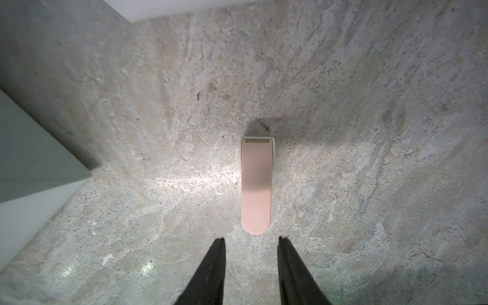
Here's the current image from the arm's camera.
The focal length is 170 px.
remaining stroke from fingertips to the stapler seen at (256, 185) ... 4 centimeters
